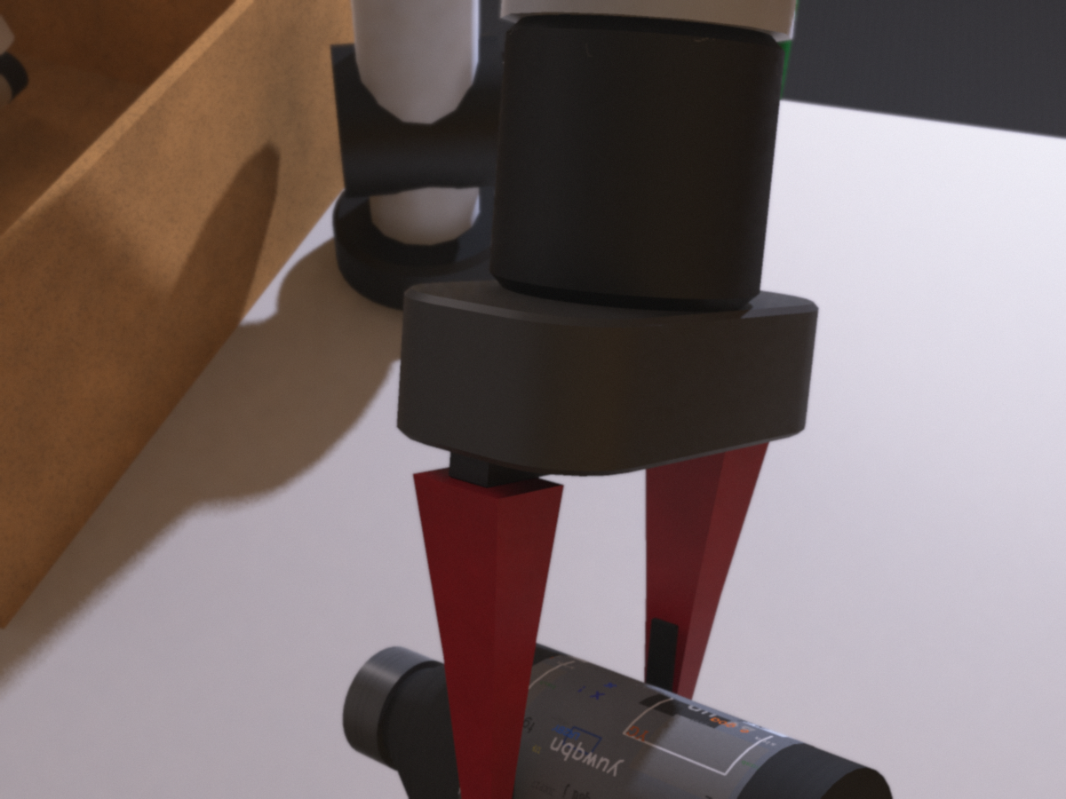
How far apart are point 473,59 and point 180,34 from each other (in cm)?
27.1

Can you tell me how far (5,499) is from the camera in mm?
624

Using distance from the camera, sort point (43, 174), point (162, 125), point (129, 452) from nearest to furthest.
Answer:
point (162, 125) < point (129, 452) < point (43, 174)

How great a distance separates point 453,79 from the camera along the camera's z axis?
0.70 meters

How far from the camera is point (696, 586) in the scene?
13.51 inches

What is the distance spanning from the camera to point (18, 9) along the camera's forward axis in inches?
36.71

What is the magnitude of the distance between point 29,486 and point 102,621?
0.07m

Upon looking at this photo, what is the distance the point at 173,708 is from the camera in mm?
626

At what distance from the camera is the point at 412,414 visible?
0.944ft

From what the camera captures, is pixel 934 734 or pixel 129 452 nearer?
pixel 934 734

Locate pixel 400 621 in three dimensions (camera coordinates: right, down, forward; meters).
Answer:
(-0.062, 0.104, 0.658)

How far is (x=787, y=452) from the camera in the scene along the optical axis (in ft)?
2.40

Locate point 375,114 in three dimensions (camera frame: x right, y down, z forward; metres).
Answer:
(-0.080, -0.146, 0.717)

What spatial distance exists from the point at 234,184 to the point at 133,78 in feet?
0.81

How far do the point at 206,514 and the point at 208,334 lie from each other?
111 mm

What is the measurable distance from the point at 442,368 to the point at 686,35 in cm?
8.1

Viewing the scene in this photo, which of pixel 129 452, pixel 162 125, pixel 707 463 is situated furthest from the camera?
pixel 129 452

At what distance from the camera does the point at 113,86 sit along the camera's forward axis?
0.94 metres

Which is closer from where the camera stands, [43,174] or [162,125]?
[162,125]

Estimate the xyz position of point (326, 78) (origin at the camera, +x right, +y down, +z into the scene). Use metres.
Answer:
(-0.119, -0.184, 0.807)

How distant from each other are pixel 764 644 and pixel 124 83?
57.8cm

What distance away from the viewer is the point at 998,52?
2326mm

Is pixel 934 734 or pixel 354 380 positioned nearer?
pixel 934 734
